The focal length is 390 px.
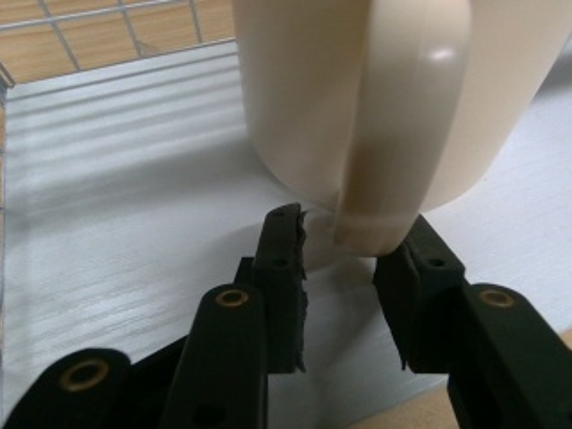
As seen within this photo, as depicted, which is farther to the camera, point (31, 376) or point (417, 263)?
point (31, 376)

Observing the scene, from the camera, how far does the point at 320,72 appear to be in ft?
0.23

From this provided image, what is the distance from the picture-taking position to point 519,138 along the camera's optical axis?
13.8 centimetres

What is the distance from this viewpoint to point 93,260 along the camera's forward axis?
0.12m

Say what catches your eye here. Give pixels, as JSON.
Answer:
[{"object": "cream mug", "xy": [388, 99]}]

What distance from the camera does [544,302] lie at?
108 mm

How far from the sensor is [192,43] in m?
0.19

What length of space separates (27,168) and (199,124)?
0.195ft

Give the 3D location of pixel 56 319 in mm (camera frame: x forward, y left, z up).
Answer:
(108, 63, -29)

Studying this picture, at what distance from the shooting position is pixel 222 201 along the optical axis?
0.416 ft

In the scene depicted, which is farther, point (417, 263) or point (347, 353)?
point (347, 353)

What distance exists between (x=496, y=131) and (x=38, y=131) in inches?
5.96

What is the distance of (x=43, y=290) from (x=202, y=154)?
0.06 meters

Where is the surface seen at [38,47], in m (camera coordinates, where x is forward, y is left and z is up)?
(0.192, 0.120, 0.081)

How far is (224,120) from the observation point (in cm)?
14.4

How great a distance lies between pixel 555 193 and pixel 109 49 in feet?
0.66

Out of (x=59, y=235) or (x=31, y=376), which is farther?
(x=59, y=235)

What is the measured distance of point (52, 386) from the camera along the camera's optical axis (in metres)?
0.05
